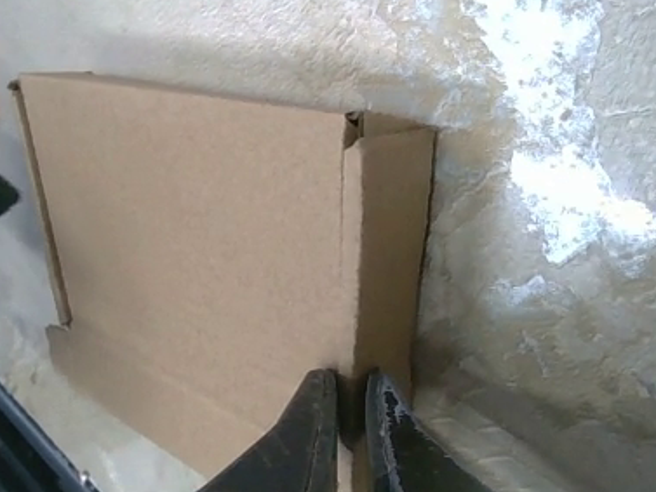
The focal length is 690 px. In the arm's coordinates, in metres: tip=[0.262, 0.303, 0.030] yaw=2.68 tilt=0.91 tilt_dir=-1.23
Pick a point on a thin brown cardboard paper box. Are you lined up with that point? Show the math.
Thin brown cardboard paper box: at (235, 242)
Going straight down, the gripper lands at: (411, 357)
Offset right in the picture: about -0.033 m
Offset up in the picture: about 0.027 m
Picture right, in the arm's axes = (cos(yaw), sin(yaw)) = (cos(2.68), sin(2.68)) = (-0.895, 0.445)
Picture up, in the arm's axes = (-sin(yaw), cos(yaw)) = (-0.445, -0.895)
Move = offset right * picture right + offset up * picture up = -0.033 * (-0.895, 0.445) + 0.027 * (-0.445, -0.895) = (0.018, -0.039) m
Target = tip + move = (0.262, 0.303) + (0.018, -0.039) = (0.280, 0.264) m
Distance to move = sqrt(0.018^2 + (-0.039)^2) = 0.043 m
Lined up (within 0.02 m)? 0.043 >= 0.02, so no
